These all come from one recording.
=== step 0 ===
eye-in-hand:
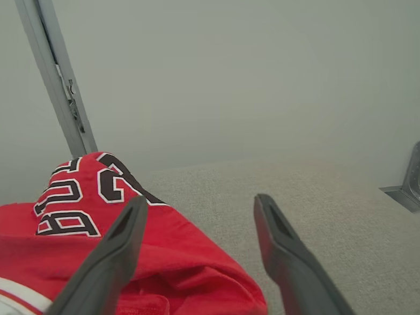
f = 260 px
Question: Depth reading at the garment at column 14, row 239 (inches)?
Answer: Approximately 8.9 inches.

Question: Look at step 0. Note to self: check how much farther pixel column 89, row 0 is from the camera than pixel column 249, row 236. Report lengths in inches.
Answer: Approximately 11.9 inches.

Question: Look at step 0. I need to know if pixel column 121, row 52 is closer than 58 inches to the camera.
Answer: Yes.

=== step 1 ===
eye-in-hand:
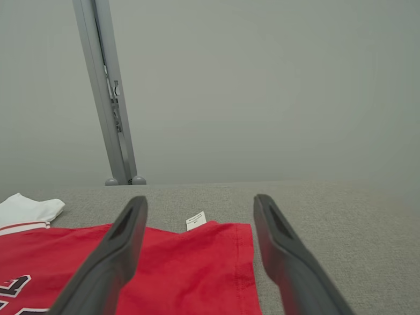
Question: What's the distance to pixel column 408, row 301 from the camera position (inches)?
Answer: Approximately 9.3 inches.

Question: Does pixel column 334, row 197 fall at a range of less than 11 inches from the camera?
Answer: No.

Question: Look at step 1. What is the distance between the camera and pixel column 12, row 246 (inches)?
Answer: Approximately 11.1 inches.

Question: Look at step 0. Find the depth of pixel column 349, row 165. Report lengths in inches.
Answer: Approximately 33.2 inches.

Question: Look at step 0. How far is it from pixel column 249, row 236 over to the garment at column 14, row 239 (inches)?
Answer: Approximately 9.3 inches.

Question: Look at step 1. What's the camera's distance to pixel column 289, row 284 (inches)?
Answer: Approximately 2.7 inches.

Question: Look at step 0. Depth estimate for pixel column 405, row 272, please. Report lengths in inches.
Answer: Approximately 10.0 inches.

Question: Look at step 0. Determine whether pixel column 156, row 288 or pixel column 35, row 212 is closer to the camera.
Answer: Pixel column 156, row 288.

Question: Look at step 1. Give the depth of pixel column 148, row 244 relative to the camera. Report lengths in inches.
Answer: Approximately 10.8 inches.

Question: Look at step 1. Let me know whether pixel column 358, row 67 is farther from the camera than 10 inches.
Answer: Yes.

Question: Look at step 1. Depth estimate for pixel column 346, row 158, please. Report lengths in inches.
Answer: Approximately 28.6 inches.

